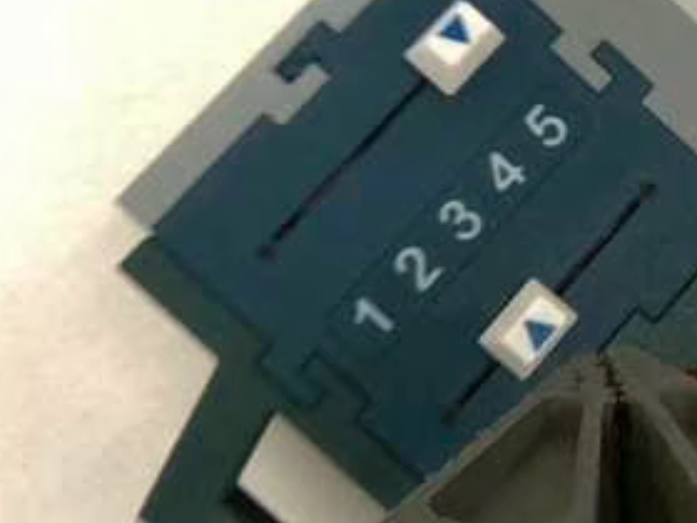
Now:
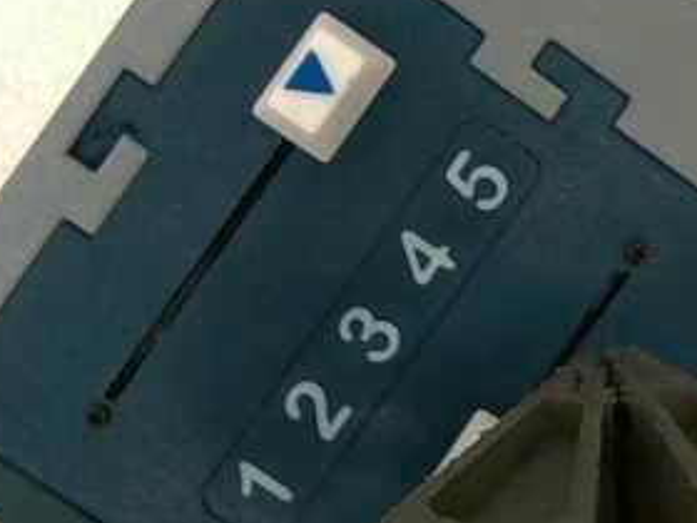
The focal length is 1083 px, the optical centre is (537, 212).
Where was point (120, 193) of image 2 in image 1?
[306, 100]
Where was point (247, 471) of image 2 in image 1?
[362, 306]
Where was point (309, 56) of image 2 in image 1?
[456, 17]
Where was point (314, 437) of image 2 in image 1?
[413, 286]
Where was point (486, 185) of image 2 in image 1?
[552, 129]
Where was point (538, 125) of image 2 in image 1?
[591, 95]
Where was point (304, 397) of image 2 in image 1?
[410, 257]
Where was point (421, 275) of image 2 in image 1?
[501, 183]
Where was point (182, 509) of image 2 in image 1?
[313, 327]
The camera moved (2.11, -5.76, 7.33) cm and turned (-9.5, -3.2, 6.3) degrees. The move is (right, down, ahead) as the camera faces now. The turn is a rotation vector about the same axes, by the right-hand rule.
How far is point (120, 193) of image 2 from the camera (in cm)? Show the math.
In image 1: (306, 100)
Lens distortion: small
Without the rotation = (306, 100) rotated by (9.5, 3.2, -6.3) degrees = (342, -60)
Shift in y = -60 − 193 = -253 px
Pixels from centre = -60 − 212 = -272 px
Depth = (focal length × move down − pixels from centre × move ahead) / shift = (1083 × (-5.76) − (-272) × 7.33) / (-253) = (-6238.08 − (-1993.76)) / (-253) = -4244.32 / (-253) = 16.8 cm
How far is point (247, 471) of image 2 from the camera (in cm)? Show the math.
In image 1: (362, 306)
Lens distortion: small
Without the rotation = (362, 306) rotated by (9.5, 3.2, -6.3) degrees = (425, 141)
Shift in y = 141 − 471 = -330 px
Pixels from centre = 141 − 212 = -71 px
Depth = (focal length × move down − pixels from centre × move ahead) / shift = (1083 × (-5.76) − (-71) × 7.33) / (-330) = (-6238.08 − (-520.43)) / (-330) = -5717.65 / (-330) = 17.3 cm
